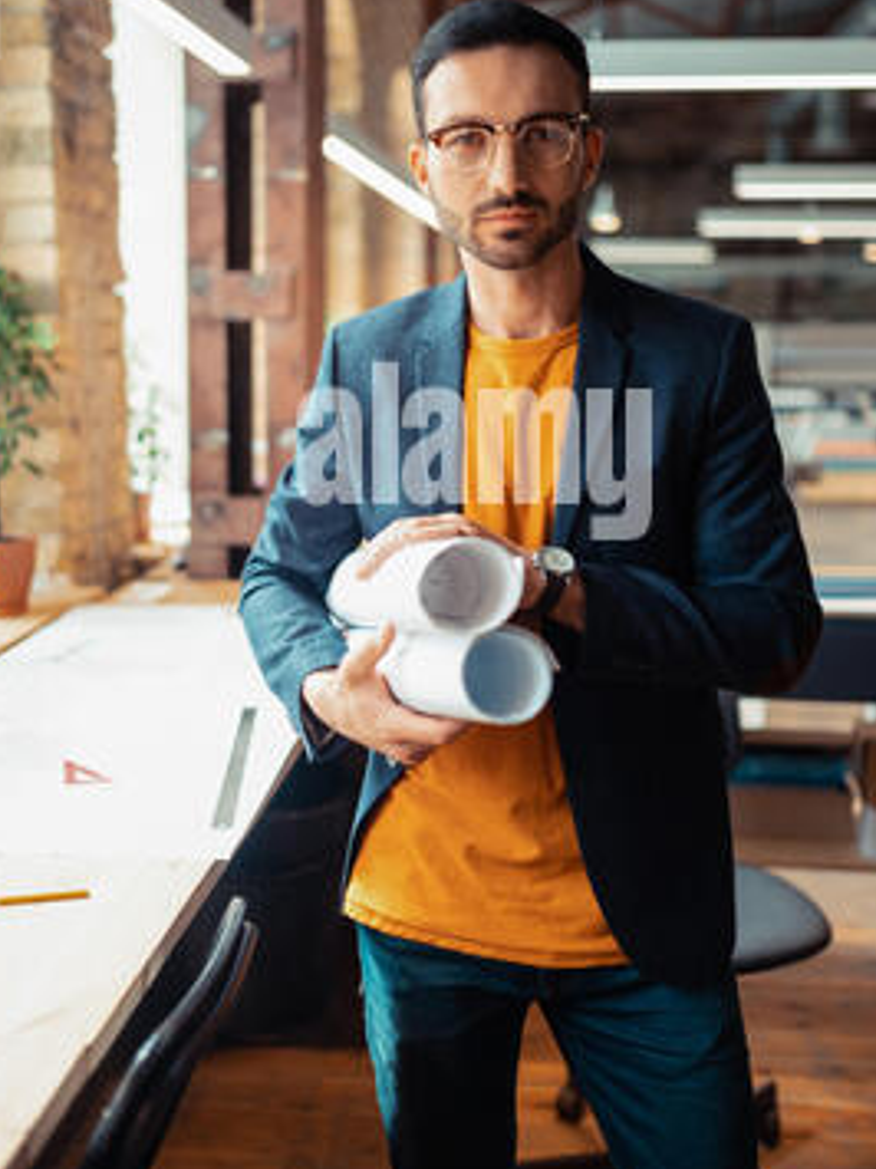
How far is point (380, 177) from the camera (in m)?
3.787
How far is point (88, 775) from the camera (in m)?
1.927
